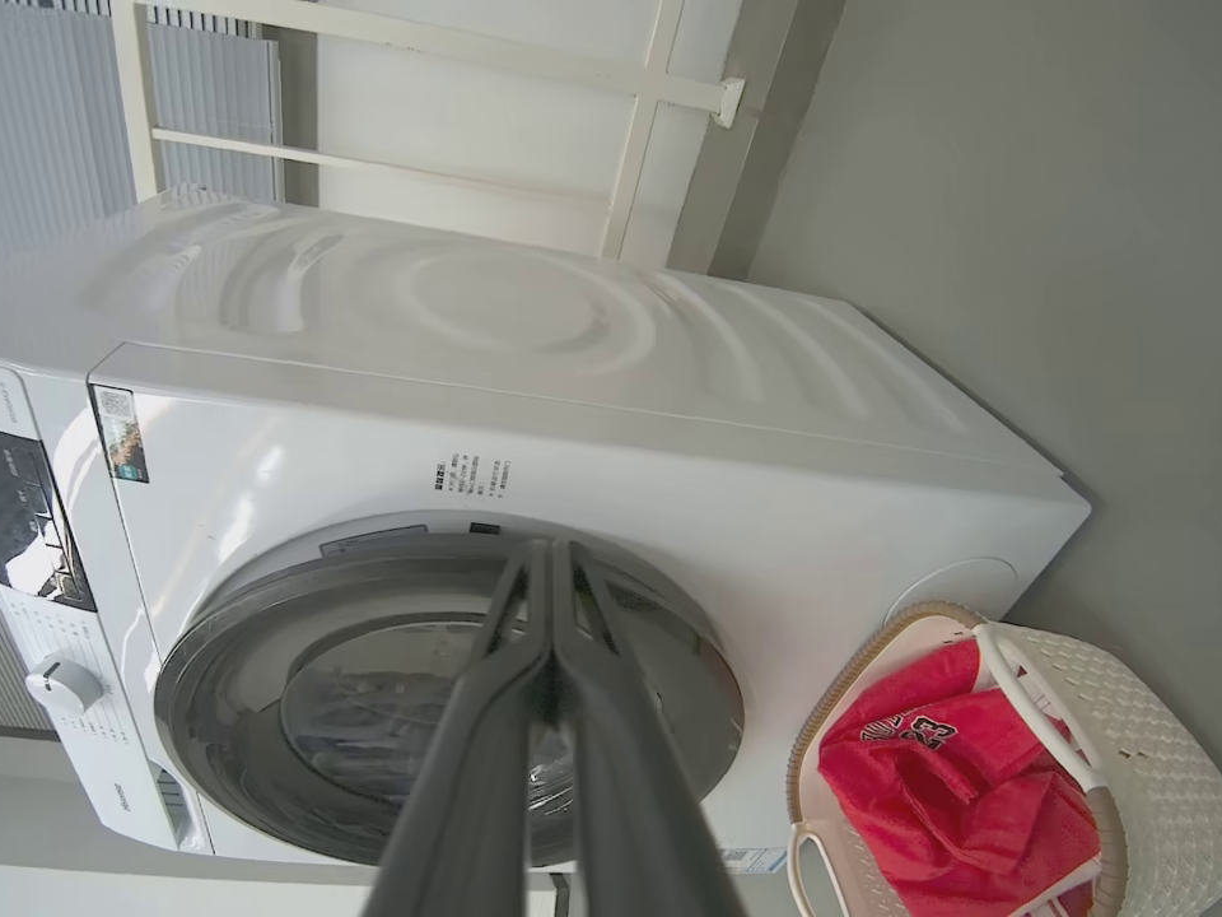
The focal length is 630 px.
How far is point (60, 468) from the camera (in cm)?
39.8
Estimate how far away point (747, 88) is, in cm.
104.0
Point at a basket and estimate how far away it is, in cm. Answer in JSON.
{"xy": [1174, 829], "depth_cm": 28.6}
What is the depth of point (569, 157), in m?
1.137
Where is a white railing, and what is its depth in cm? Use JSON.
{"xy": [630, 78], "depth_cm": 103.1}
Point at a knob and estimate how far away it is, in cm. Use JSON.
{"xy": [59, 683], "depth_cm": 49.2}
